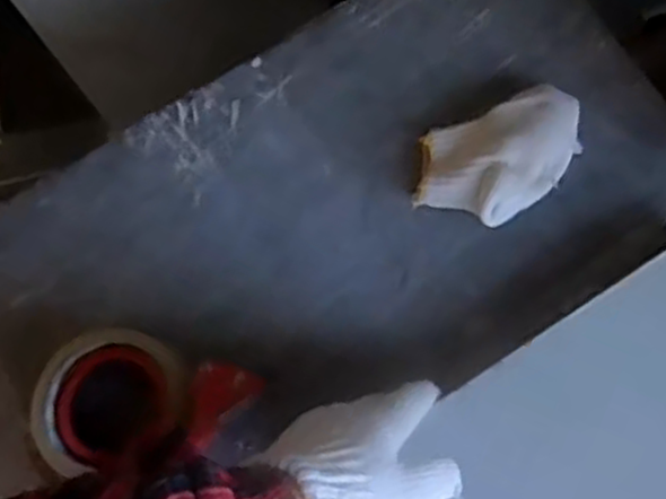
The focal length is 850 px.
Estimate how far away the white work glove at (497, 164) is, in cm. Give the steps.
Edges: (412, 199), (578, 128)
True size ≈ 12.2 cm
Size in the image = √((578 − 412)² + (199 − 128)²) = 181 px
Distance = focal length × true size ÷ size in the image = 850 × 12.2 ÷ 181 = 57.3 cm
